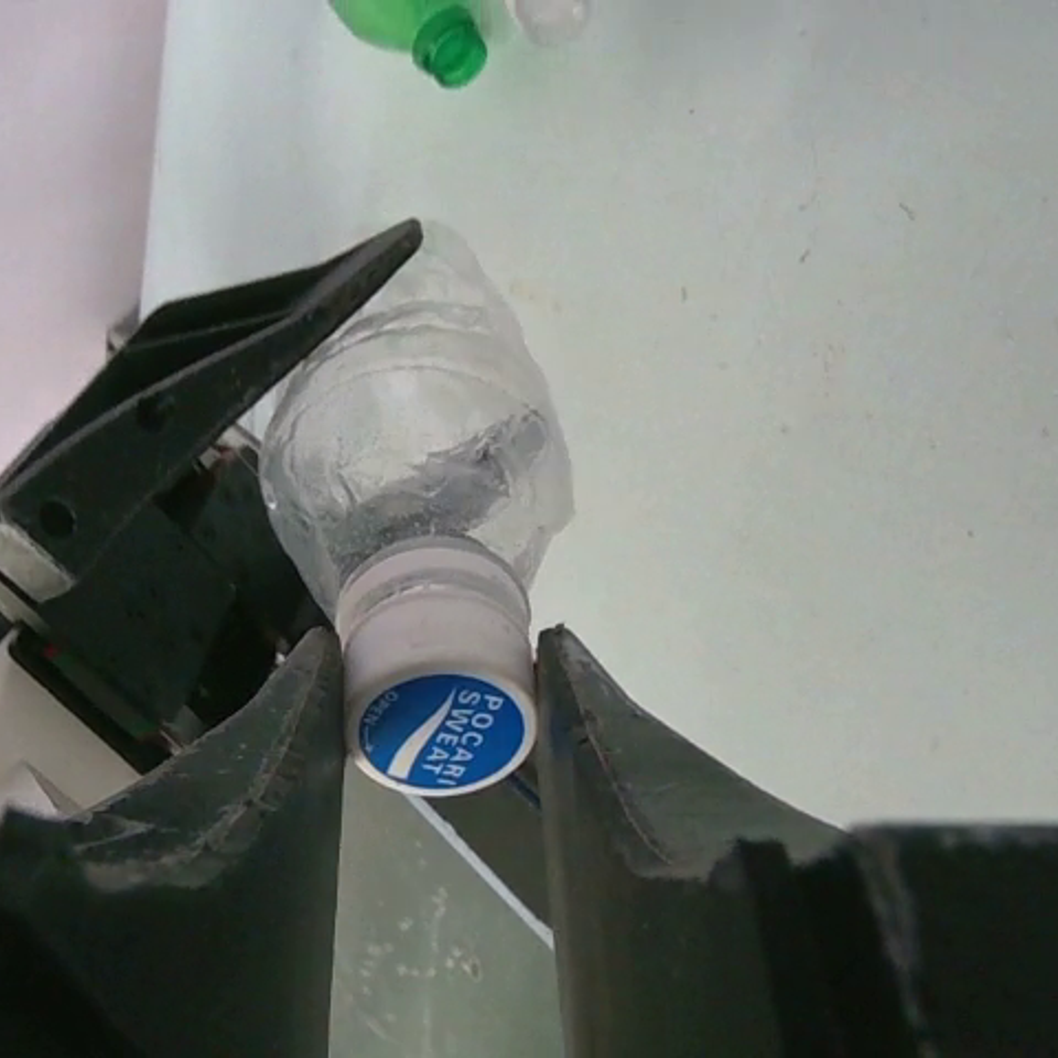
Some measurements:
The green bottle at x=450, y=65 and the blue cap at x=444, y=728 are three hundred sixty-eight millimetres apart.
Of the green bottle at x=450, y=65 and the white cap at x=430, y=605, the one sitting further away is the green bottle.
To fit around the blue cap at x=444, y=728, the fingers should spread twenty-five millimetres.
